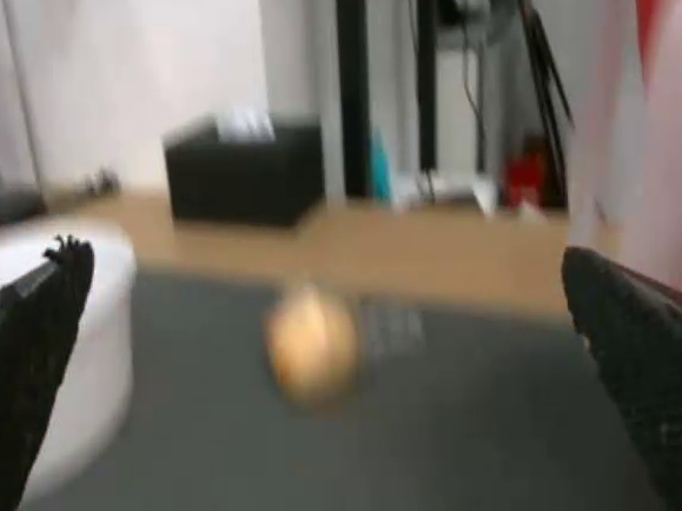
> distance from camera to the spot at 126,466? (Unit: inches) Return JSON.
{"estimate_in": 16.8}
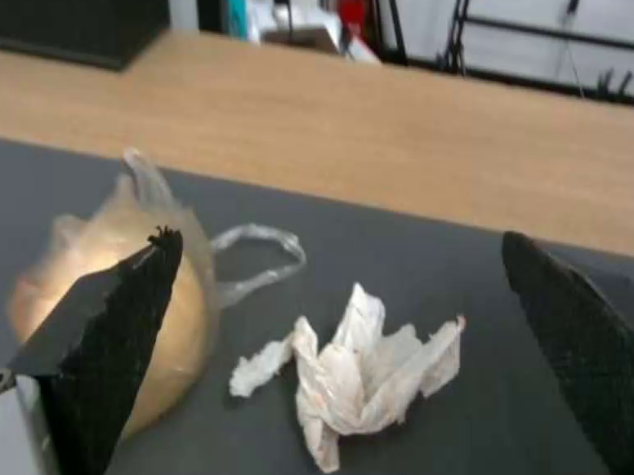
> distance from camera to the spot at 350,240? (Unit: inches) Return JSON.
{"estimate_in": 11.5}
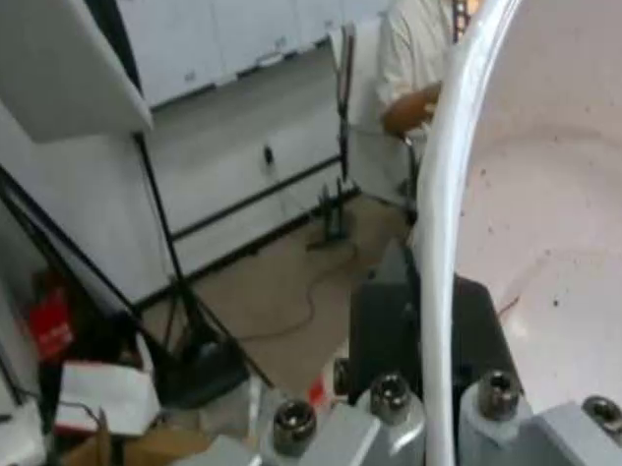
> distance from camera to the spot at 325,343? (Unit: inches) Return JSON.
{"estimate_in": 91.4}
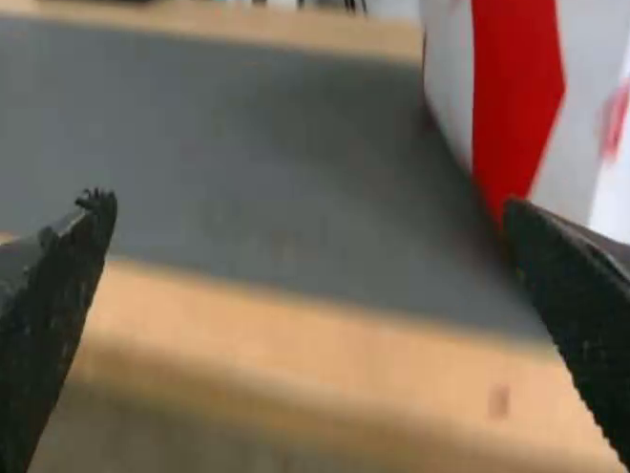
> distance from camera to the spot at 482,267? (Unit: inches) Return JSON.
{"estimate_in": 11.3}
